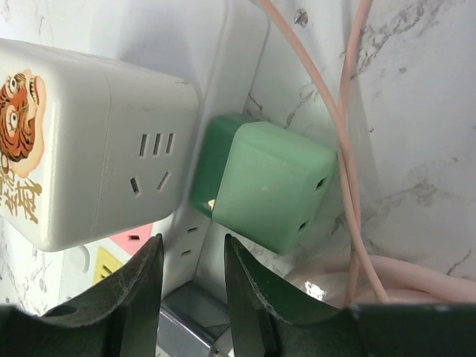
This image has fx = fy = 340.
With the camera looking straight north, which compass direction, west or east, leads from the mint green adapter at <265, 183> toward the small grey-blue plug at <193, 329>? -> west
Suppose you skip the white cube adapter at <78, 140> except when it is farther from the camera than the small grey-blue plug at <193, 329>. Do you skip the white cube adapter at <78, 140>? -> yes
A scan reads the image's pixels row by row starting from the top. Which does it reach first, the small grey-blue plug at <193, 329> or the white cube adapter at <78, 140>? -> the white cube adapter
Relative to the white cube adapter at <78, 140>, does the small grey-blue plug at <193, 329> belong to the foreground or the background of the shot? -> the background
Cropping away the lower part of the picture bit by bit, which of the small grey-blue plug at <193, 329> or the white cube adapter at <78, 140> is the last to remain? -> the white cube adapter
